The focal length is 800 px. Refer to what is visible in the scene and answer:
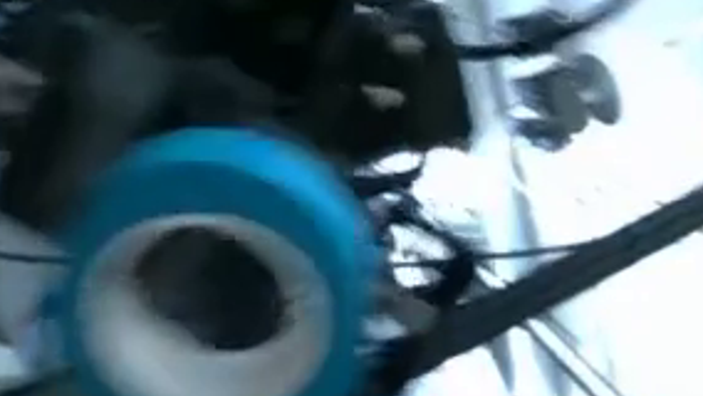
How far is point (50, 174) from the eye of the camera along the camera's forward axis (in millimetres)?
183

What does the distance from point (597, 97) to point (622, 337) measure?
1.300 meters

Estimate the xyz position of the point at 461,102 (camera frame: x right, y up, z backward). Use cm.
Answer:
(4.1, 3.4, -30.2)

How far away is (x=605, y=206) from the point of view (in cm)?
378.6

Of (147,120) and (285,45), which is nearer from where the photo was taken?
(147,120)

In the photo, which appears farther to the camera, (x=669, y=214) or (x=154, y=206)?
(x=669, y=214)

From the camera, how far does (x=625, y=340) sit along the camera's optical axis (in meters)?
4.056

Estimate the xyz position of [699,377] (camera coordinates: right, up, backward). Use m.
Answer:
(1.631, -0.838, -3.653)

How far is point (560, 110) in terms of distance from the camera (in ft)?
11.689

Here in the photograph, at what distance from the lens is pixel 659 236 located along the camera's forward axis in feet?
2.248

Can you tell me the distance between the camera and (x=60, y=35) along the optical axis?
0.197 meters

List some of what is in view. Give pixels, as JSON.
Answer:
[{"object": "roll", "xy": [219, 290]}]

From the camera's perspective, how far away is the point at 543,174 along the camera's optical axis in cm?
401.3

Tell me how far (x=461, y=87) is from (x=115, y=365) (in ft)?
0.598

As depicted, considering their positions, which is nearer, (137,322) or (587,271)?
(137,322)

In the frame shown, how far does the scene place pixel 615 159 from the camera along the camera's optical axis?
3.681m

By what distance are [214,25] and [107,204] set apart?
4.37 inches

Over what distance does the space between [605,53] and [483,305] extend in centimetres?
313.9
